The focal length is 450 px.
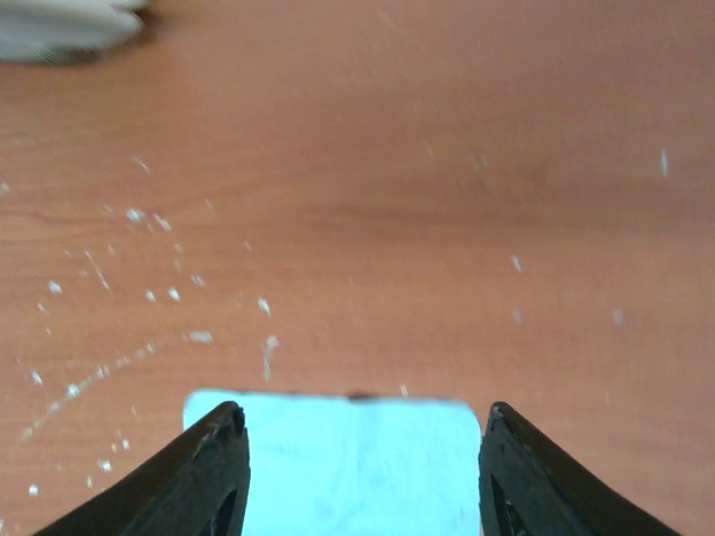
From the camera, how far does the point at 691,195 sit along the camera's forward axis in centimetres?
18.8

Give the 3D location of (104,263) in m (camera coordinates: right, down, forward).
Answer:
(-0.125, -0.002, 0.221)

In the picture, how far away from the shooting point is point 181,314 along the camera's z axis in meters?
0.215

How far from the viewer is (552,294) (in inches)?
7.66

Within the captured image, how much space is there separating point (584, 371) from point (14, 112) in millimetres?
305

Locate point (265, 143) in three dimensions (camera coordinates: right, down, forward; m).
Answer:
(-0.044, -0.059, 0.212)

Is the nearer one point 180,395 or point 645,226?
point 645,226

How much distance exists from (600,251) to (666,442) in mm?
85

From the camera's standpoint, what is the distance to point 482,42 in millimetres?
201

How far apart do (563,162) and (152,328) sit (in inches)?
8.08

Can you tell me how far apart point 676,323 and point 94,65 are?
299 mm

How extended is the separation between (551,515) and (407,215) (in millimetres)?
152

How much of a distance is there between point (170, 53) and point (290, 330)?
0.149m

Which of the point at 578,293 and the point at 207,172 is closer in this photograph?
the point at 578,293

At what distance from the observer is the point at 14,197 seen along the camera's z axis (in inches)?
8.98

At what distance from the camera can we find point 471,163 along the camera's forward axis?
200 millimetres

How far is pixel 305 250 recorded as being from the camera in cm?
20.9

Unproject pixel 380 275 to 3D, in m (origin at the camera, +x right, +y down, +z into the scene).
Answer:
(0.011, 0.003, 0.204)

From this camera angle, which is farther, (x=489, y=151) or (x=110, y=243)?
(x=110, y=243)

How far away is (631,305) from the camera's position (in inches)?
7.49

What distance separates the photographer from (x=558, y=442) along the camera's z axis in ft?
0.632
